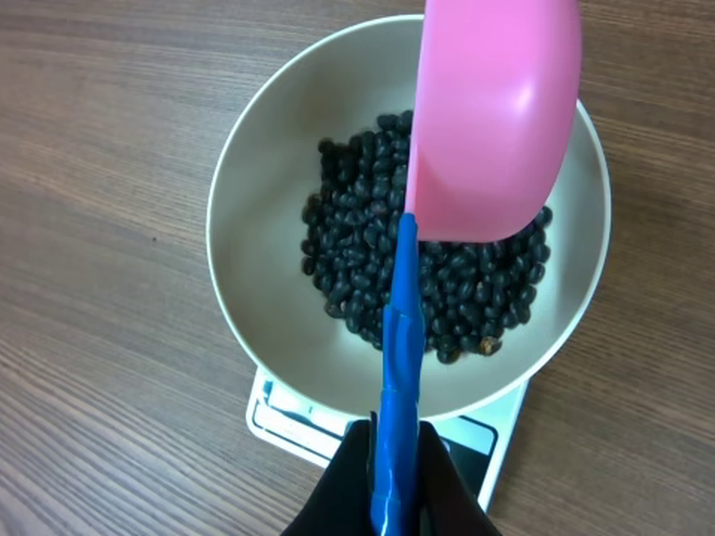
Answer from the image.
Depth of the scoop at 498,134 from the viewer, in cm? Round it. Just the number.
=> 9
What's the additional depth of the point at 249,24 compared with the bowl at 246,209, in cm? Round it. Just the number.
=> 12
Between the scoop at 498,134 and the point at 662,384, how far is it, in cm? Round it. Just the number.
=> 22
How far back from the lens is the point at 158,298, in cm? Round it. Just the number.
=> 36
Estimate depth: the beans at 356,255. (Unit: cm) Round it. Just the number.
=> 24
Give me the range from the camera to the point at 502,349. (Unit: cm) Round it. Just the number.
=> 22
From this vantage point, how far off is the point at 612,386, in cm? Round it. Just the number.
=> 25
